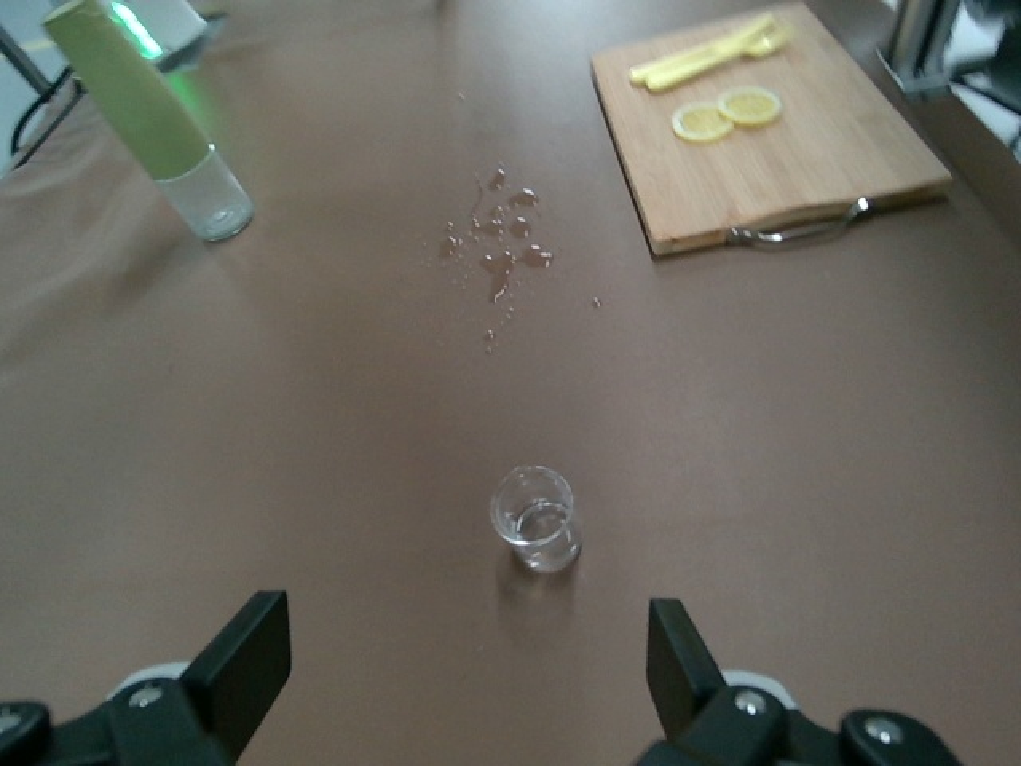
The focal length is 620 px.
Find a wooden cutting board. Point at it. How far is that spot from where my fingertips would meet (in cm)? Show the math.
Where the fingertips would meet: pixel (473, 610), depth ≈ 16.4 cm
Wooden cutting board: pixel (838, 147), depth ≈ 52.9 cm
Forward = object depth − fingertip depth = 52.9 − 16.4 = 36.5 cm
Right of the fingertips ≈ 29.1 cm
Down from the fingertips ≈ -26.6 cm
Distance = √(forward² + right² + down²) = √(36.5² + 29.1² + (-26.6)²) = 53.7 cm
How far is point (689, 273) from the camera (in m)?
0.506
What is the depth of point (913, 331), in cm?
43.0
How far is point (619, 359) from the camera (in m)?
0.472
